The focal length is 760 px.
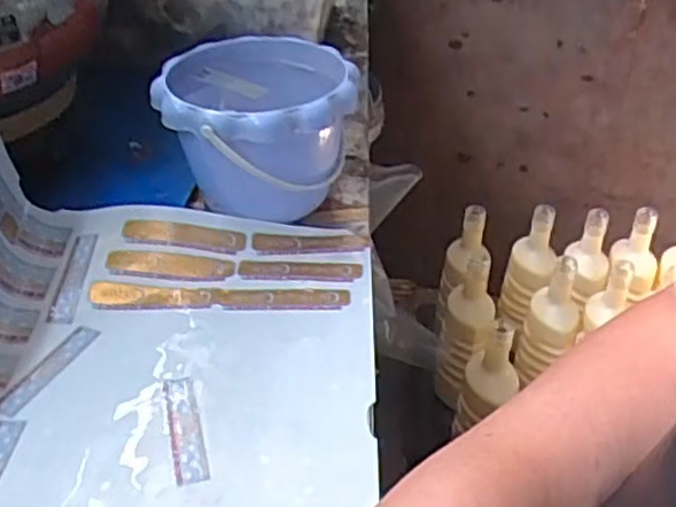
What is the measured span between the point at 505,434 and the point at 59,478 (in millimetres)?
263

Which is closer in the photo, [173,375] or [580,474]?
[580,474]

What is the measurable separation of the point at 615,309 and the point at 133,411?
0.79 m

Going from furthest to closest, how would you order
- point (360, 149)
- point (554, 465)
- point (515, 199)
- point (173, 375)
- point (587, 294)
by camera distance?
point (515, 199), point (587, 294), point (360, 149), point (173, 375), point (554, 465)

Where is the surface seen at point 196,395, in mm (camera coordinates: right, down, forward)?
(-87, 88, 473)

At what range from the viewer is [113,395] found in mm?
475

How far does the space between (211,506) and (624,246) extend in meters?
0.93

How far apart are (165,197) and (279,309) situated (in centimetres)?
17.0

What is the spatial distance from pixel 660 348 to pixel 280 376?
23.7cm

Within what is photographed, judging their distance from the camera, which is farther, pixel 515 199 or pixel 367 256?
pixel 515 199

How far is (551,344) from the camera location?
106.6 cm

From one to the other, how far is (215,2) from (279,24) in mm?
68

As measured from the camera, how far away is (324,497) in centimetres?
41.1

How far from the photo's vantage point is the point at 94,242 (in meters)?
0.57

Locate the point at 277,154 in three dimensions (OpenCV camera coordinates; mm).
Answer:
(-43, -70, 541)

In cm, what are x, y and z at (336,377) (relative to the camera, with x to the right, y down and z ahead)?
(-0.1, 7.8, 47.9)

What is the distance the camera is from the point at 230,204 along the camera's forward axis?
1.952 feet

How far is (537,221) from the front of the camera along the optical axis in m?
1.14

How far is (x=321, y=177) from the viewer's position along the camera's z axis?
23.66 inches

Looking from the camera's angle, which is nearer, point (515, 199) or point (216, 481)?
point (216, 481)

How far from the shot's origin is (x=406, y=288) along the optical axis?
3.851 feet

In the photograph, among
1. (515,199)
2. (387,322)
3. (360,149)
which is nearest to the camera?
(360,149)

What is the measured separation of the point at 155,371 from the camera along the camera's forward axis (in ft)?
1.61
